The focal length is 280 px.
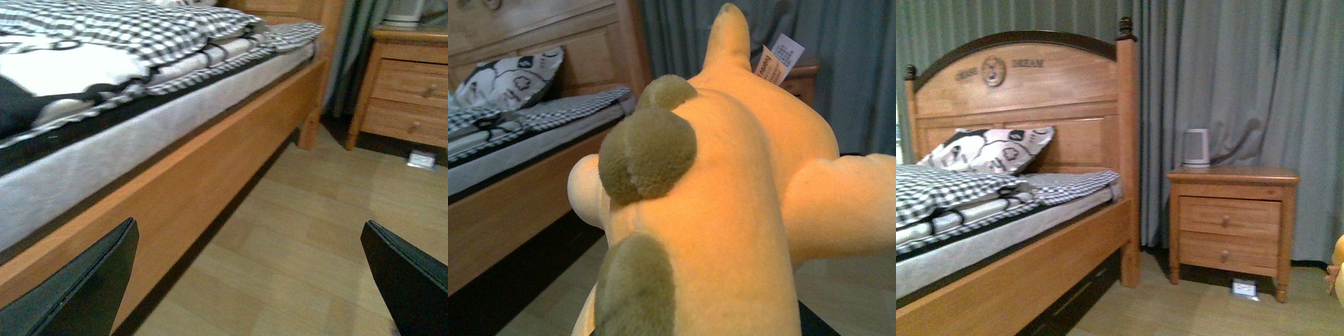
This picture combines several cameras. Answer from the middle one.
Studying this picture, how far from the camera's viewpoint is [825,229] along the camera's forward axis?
0.100 m

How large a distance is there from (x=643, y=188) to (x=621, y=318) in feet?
0.084

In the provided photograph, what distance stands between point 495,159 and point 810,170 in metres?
0.731

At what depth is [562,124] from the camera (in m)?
0.806

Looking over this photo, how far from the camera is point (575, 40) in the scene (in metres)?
1.078

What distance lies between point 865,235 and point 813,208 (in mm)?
20

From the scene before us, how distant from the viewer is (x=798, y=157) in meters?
0.109

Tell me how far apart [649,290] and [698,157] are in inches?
1.24

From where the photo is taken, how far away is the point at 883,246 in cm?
9.9

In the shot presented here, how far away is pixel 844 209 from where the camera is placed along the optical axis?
0.098m

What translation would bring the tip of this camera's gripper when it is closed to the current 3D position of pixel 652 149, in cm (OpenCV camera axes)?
(-1.2, -2.7, -4.1)

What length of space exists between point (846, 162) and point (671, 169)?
8.5 cm

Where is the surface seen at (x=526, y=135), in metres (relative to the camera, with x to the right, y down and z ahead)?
(-0.395, -0.097, 0.755)

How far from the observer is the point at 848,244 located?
10.0 cm

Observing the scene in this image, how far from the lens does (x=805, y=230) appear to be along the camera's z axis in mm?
102

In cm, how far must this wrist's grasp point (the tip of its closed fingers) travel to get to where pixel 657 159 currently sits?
4.9

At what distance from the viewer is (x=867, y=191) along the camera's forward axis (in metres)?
0.099

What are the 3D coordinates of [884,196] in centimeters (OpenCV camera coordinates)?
(7.5, 0.9, 9.7)

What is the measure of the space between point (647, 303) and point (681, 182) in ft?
0.087

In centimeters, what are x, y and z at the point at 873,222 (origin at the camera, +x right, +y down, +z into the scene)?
(7.0, 1.8, 9.6)
